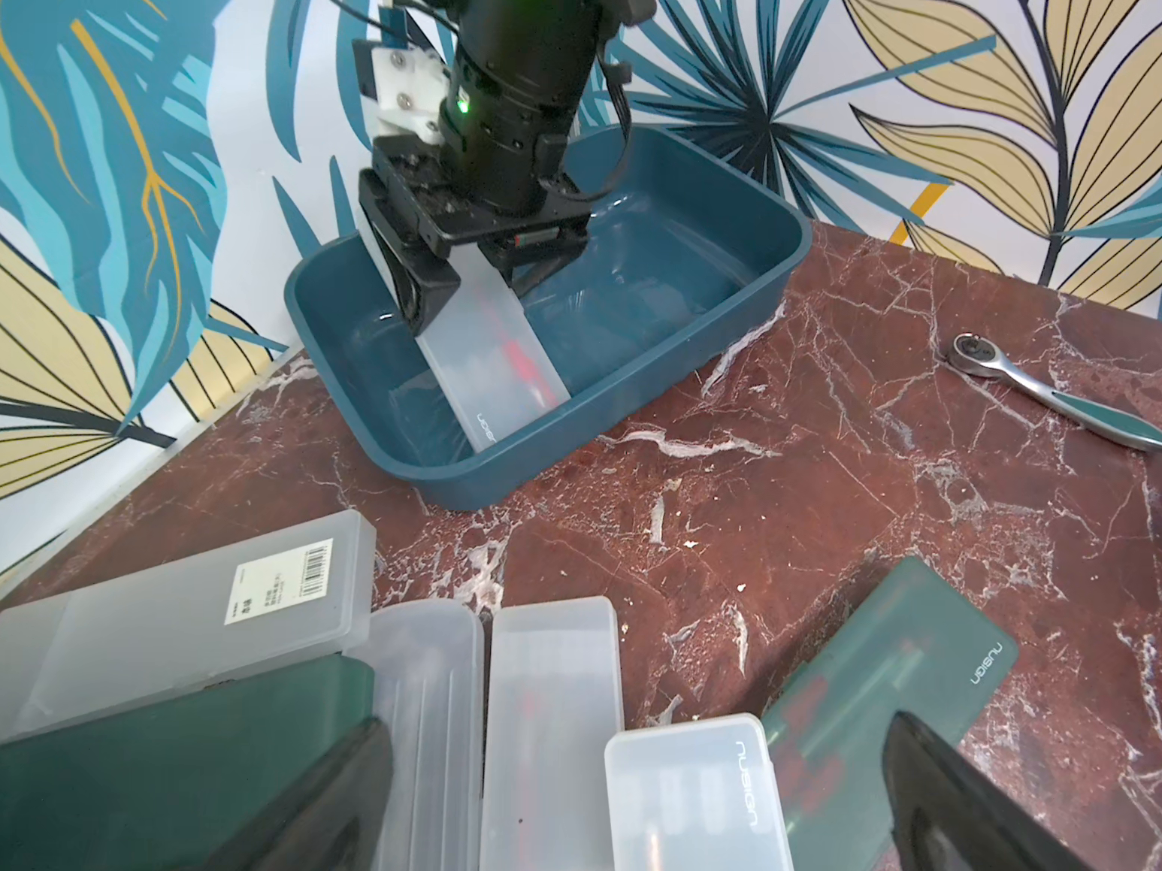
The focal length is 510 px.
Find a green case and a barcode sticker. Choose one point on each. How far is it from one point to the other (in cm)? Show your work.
Green case: at (87, 809), depth ≈ 23.1 cm
Barcode sticker: at (282, 579), depth ≈ 28.0 cm
Difference across the image ≈ 10.3 cm
Depth difference = 28.0 − 23.1 = 4.9 cm
Straight-line distance = √(difference across the image² + depth difference²) = √(10.3² + 4.9²) = 11.4 cm
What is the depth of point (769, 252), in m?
0.430
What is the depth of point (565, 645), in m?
0.276
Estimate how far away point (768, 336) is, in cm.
43.0
